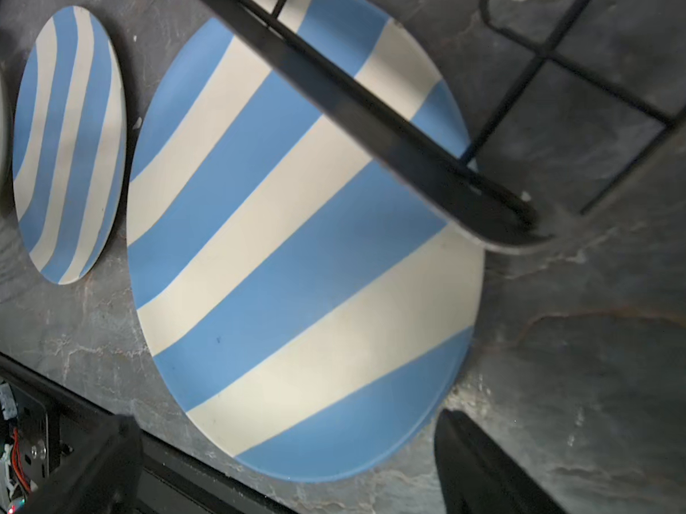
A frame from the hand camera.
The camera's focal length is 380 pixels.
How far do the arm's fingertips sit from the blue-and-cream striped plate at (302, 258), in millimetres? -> ~84 millimetres
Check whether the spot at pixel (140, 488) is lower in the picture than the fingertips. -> yes
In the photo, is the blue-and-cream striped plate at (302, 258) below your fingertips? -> no
